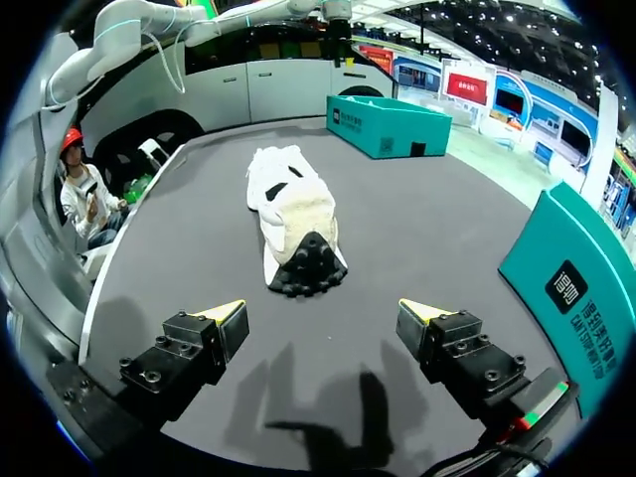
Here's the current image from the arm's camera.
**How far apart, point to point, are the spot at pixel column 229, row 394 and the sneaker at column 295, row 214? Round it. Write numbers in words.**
eighteen centimetres

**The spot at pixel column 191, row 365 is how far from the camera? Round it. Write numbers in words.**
five centimetres

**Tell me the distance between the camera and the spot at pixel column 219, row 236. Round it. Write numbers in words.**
thirty centimetres

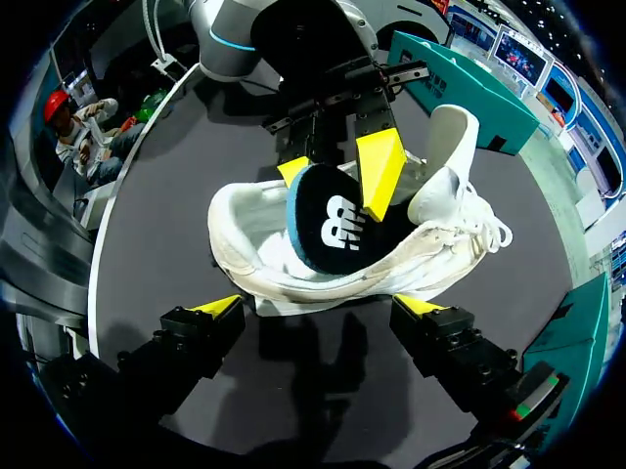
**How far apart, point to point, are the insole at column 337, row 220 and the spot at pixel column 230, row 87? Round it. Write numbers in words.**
forty-seven centimetres

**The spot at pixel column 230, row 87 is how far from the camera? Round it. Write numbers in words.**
thirty-eight centimetres

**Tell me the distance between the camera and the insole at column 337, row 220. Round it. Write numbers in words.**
ten centimetres

